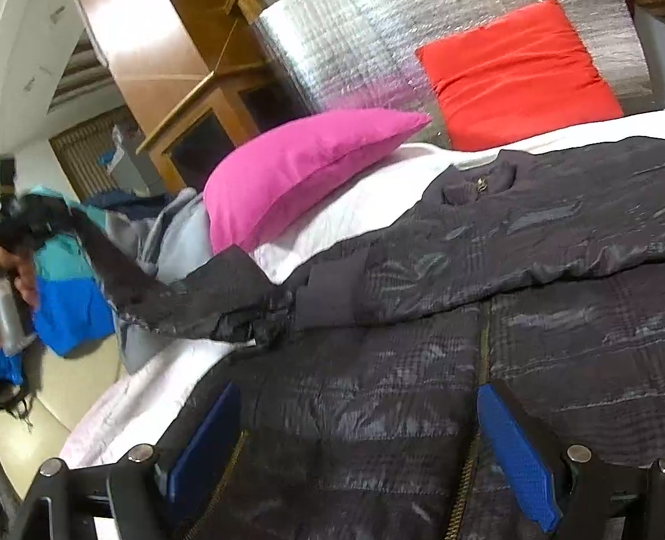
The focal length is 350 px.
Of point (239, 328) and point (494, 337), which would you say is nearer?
point (494, 337)

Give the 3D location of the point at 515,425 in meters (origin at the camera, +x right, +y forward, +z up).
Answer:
(0.050, 0.080, -0.043)

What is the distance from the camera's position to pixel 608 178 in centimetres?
25.0

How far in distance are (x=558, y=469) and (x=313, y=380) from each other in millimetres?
204

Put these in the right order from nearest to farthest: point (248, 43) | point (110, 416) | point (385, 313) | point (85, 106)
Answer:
point (385, 313), point (110, 416), point (248, 43), point (85, 106)

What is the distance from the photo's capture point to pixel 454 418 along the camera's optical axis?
164 mm

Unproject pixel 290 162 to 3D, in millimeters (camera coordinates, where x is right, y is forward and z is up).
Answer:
(-64, 504, 160)

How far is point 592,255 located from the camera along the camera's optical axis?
7.66 inches

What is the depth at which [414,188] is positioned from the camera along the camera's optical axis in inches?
20.57

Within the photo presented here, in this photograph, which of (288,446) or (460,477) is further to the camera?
(288,446)

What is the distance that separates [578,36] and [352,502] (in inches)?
36.68

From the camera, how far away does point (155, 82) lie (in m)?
0.850

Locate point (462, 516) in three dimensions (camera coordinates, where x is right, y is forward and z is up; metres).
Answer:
(0.054, 0.116, -0.106)

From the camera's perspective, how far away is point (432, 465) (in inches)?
5.76

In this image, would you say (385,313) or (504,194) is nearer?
(385,313)

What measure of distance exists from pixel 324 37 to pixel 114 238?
744 mm

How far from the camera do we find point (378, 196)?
541 mm

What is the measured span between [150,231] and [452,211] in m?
0.638

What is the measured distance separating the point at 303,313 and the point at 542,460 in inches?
11.62

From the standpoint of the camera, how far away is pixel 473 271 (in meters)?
0.260

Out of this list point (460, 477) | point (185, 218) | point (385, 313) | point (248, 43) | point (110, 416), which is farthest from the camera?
point (248, 43)

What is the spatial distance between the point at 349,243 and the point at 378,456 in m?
0.316

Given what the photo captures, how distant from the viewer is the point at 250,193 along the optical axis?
506 millimetres
